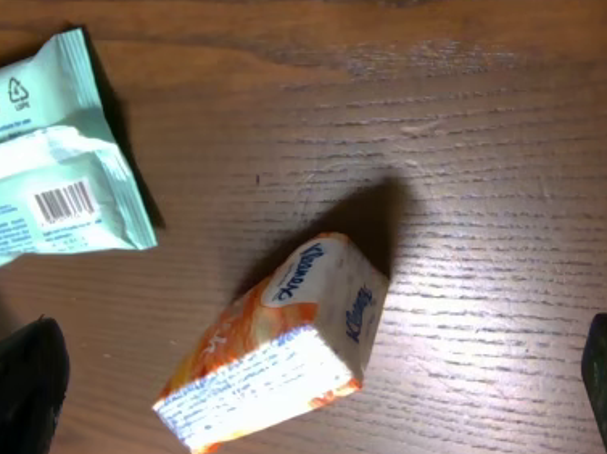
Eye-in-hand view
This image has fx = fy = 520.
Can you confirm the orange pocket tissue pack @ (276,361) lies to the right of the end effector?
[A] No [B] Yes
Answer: [A] No
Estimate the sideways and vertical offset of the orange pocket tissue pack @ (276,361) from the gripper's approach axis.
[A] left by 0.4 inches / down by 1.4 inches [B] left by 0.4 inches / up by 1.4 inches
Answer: [A] left by 0.4 inches / down by 1.4 inches
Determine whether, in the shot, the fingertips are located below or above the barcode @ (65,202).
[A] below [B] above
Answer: [A] below
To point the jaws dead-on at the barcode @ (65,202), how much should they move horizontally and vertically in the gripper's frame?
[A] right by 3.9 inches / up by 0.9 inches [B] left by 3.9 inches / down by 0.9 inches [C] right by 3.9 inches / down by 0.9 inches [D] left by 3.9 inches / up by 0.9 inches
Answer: [B] left by 3.9 inches / down by 0.9 inches
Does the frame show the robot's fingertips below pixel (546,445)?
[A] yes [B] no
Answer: [B] no
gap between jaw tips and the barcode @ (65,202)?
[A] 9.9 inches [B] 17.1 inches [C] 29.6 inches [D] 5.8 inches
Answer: [D] 5.8 inches
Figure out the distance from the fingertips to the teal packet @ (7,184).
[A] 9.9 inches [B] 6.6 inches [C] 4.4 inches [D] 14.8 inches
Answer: [B] 6.6 inches
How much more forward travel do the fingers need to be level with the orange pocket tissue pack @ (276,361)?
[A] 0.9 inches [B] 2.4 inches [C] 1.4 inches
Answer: [C] 1.4 inches
